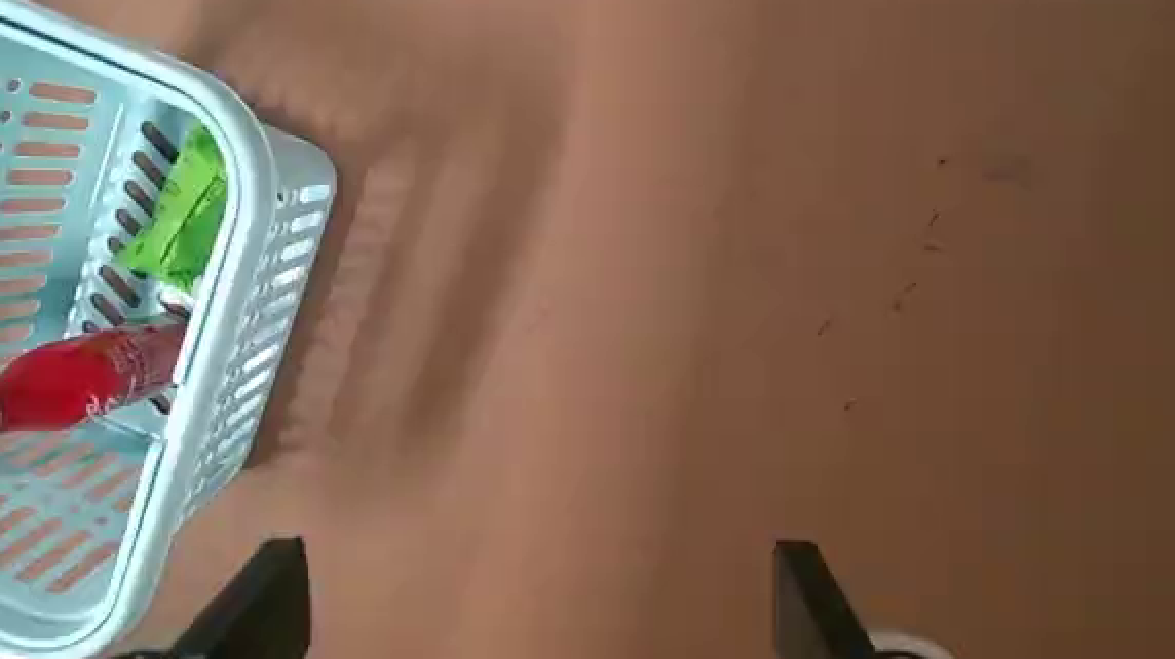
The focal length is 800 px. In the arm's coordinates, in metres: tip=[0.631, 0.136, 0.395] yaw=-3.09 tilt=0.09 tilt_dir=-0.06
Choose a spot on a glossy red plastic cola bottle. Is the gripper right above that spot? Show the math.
Glossy red plastic cola bottle: at (68, 380)
Going straight down, the gripper lands at: (629, 289)
Gap right in the image ≈ -0.311 m
Gap up in the image ≈ -0.036 m
Image right, in the arm's axes = (cos(yaw), sin(yaw)) = (cos(-3.09), sin(-3.09)) = (-0.999, -0.052)
Image up, in the arm's axes = (-sin(yaw), cos(yaw)) = (0.052, -0.999)
Move = gap right × image right + gap up × image up = -0.311 × (-0.999, -0.052) + (-0.036) × (0.052, -0.999) = (0.309, 0.052) m
New position = tip + move = (0.631, 0.136) + (0.309, 0.052) = (0.940, 0.188) m
Distance to move = √(0.309² + 0.052²) = 0.313 m
Lined up (within 0.02 m)? 0.313 ≥ 0.02, so no
